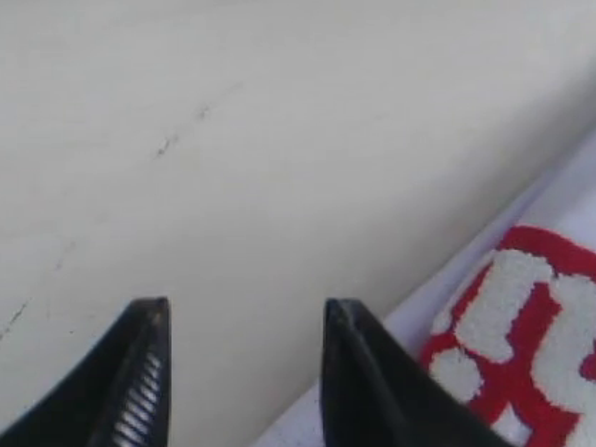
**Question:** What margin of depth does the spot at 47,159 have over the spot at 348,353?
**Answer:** It's 262 mm farther away.

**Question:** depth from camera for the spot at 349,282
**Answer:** That's 345 mm.

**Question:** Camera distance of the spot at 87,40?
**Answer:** I'd say 369 mm.

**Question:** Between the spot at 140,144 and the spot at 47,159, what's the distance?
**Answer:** roughly 52 mm

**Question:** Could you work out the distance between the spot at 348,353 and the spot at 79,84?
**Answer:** roughly 306 mm

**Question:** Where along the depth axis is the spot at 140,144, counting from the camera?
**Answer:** Estimated at 361 mm.

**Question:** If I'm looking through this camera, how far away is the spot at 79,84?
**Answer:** It's roughly 367 mm from the lens.

